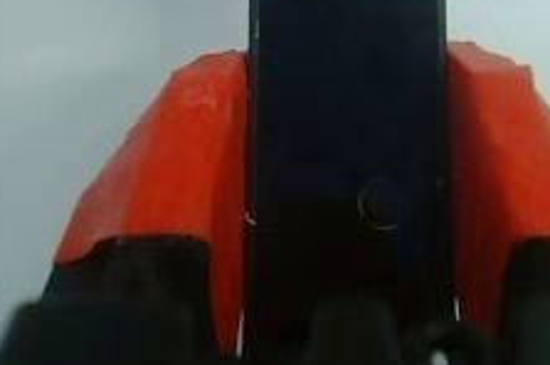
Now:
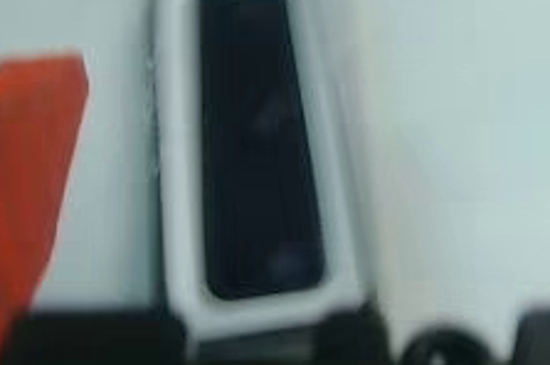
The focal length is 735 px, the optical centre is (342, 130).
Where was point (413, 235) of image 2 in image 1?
out of view
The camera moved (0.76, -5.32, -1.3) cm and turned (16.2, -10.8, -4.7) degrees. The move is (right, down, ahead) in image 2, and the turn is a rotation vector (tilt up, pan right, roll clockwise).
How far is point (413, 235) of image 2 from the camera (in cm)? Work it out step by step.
In image 1: out of view, so can't triangulate
Depth ≈ 18.0 cm
